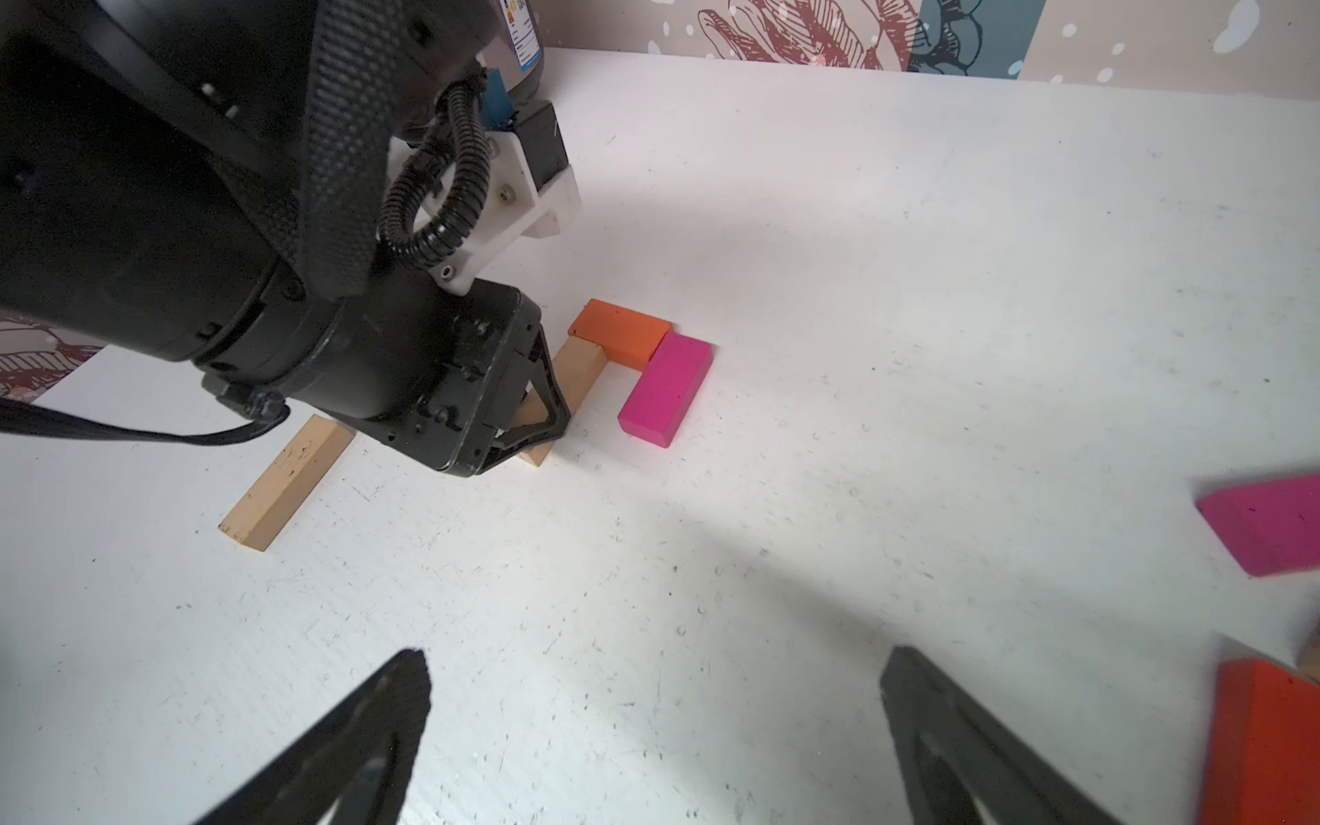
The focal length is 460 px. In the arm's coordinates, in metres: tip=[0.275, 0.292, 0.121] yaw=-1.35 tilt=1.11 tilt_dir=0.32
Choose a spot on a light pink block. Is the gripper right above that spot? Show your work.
Light pink block: pixel (662, 397)
Spot straight below the gripper: (713, 720)
Error right in the picture ≈ -0.017 m
Error up in the picture ≈ 0.136 m
Picture right, in the arm's axes = (cos(yaw), sin(yaw)) = (cos(-1.35), sin(-1.35)) = (0.219, -0.976)
Picture up, in the arm's axes = (-sin(yaw), cos(yaw)) = (0.976, 0.219)
Move = error right × picture right + error up × picture up = -0.017 × (0.219, -0.976) + 0.136 × (0.976, 0.219) = (0.129, 0.046) m
New position = tip + move = (0.275, 0.292) + (0.129, 0.046) = (0.404, 0.338) m
Length of the move = √(0.129² + 0.046²) = 0.137 m
Lined up (within 0.02 m)? 0.137 ≥ 0.02, so no
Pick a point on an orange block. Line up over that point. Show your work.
Orange block: pixel (630, 333)
Spot straight below the gripper: (713, 720)
Error right in the picture ≈ -0.035 m
Error up in the picture ≈ 0.181 m
Picture right, in the arm's axes = (cos(yaw), sin(yaw)) = (cos(-1.35), sin(-1.35)) = (0.219, -0.976)
Picture up, in the arm's axes = (-sin(yaw), cos(yaw)) = (0.976, 0.219)
Move = error right × picture right + error up × picture up = -0.035 × (0.219, -0.976) + 0.181 × (0.976, 0.219) = (0.169, 0.074) m
New position = tip + move = (0.275, 0.292) + (0.169, 0.074) = (0.444, 0.366) m
Length of the move = √(0.169² + 0.074²) = 0.184 m
Lined up to begin with (within 0.02 m)? 0.184 ≥ 0.02, so no
